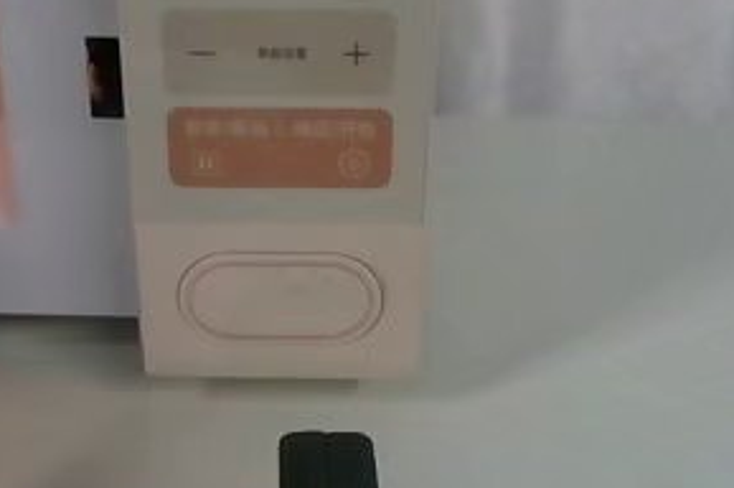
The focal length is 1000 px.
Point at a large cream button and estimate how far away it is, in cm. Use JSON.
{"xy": [278, 298], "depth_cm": 28.1}
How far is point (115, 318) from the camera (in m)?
0.340
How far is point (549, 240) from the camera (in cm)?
39.0
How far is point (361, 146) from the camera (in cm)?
26.2
